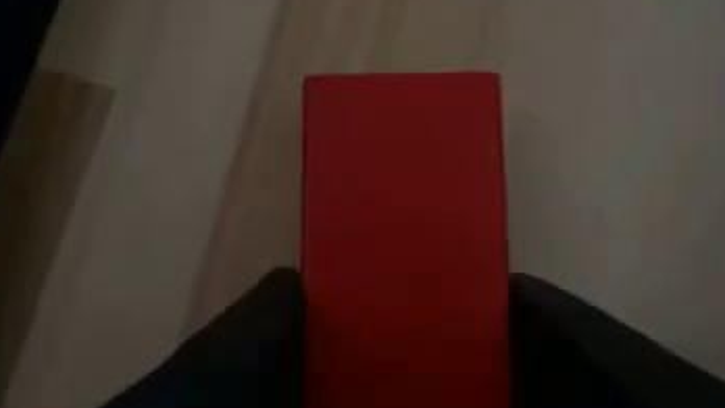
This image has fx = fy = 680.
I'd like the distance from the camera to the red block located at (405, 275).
9.3 centimetres
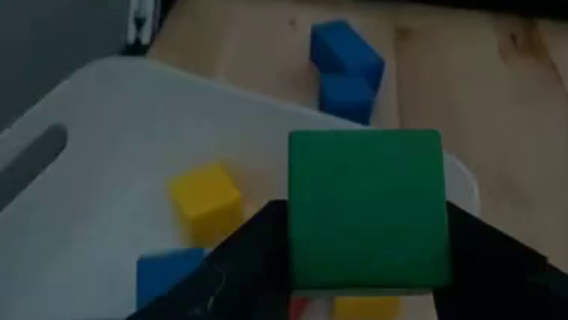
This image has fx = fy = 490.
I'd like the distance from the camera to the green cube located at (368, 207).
8.4 centimetres
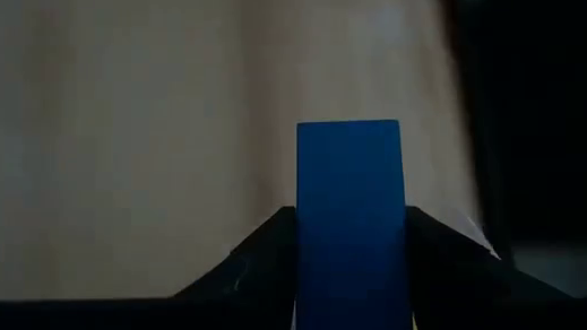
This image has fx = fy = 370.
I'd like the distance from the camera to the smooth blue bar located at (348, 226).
9.2 centimetres
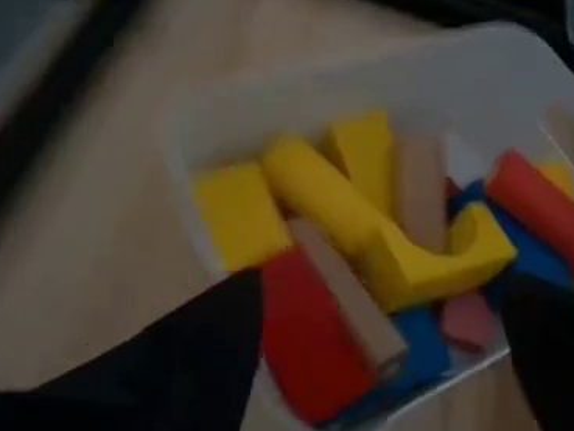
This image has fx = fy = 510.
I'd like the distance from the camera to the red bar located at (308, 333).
18.0 centimetres
